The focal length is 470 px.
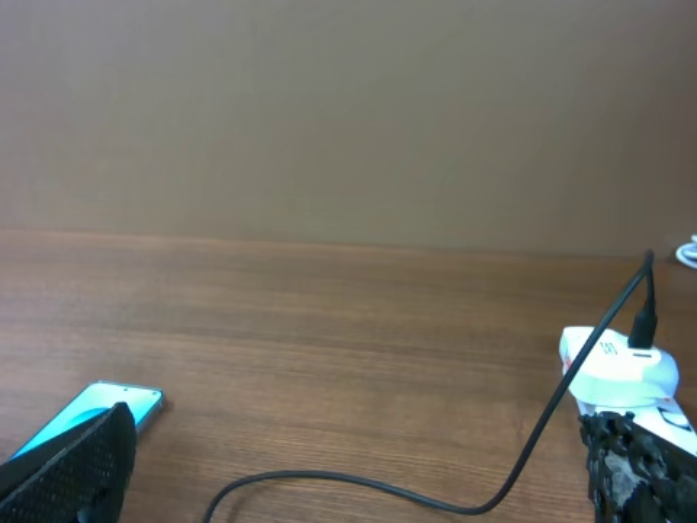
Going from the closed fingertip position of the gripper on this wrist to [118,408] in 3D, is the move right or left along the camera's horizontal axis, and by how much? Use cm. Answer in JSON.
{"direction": "left", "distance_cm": 4.7}

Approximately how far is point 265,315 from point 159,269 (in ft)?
0.618

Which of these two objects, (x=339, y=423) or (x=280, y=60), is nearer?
(x=339, y=423)

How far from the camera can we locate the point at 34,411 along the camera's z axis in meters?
0.368

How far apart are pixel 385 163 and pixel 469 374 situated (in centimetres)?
30.5

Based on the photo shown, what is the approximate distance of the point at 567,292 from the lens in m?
0.520

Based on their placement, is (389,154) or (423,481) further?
(389,154)

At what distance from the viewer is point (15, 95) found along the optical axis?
25.07 inches

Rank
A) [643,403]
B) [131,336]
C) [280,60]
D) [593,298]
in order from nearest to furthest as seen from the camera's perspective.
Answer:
[643,403] < [131,336] < [593,298] < [280,60]

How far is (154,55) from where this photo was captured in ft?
1.925

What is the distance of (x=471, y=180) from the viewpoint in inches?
23.39

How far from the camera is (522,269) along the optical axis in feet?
1.885

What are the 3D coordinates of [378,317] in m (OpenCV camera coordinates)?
(0.031, 0.057, 0.483)

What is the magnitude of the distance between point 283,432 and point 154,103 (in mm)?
471

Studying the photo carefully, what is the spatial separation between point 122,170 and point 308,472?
526 millimetres

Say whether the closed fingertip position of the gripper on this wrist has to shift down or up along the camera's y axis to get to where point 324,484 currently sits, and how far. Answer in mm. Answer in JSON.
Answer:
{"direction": "down", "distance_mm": 109}

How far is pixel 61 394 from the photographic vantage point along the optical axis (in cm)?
38.5

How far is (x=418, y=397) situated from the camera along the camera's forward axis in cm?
37.4

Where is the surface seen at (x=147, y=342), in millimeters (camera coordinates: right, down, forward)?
(-190, 76, 451)

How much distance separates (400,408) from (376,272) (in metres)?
0.234

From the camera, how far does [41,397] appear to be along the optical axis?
1.253 feet

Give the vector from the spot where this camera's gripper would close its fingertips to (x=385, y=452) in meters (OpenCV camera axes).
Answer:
(0.023, 0.097, 0.230)

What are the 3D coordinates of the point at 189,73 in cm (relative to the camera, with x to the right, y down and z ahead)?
(-19.8, -23.4, 59.0)

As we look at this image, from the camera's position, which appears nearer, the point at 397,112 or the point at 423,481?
the point at 423,481

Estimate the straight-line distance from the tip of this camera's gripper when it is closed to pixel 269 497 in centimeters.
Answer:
23.6

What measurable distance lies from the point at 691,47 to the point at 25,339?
75.0 cm

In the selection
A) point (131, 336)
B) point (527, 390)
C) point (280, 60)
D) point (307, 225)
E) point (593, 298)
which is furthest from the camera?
point (307, 225)
